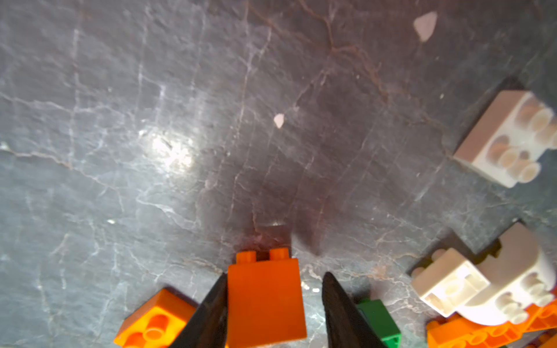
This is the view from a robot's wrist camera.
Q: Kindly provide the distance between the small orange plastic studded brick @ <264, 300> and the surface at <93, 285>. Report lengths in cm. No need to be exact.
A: approx. 8 cm
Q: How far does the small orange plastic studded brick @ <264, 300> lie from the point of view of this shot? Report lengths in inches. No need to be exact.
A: approx. 3 in
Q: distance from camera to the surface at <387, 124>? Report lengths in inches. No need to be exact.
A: approx. 3 in
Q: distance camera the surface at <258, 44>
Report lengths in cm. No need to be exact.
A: approx. 7 cm
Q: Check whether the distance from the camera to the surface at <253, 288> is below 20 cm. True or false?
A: true
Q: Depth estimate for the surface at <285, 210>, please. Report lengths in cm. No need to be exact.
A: approx. 9 cm
